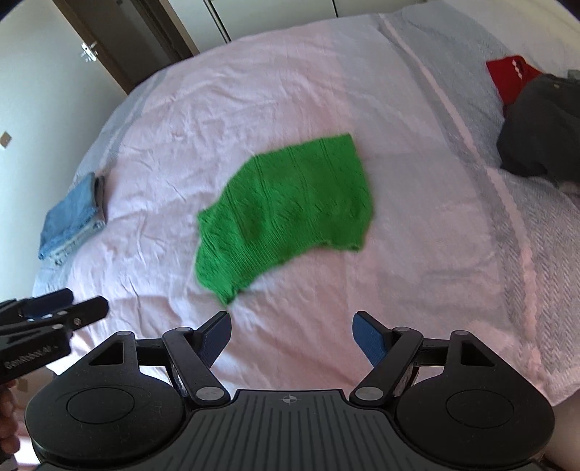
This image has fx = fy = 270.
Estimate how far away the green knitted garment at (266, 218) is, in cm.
50.0
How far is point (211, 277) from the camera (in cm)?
47.9
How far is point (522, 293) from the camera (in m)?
0.294
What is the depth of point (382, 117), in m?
0.540
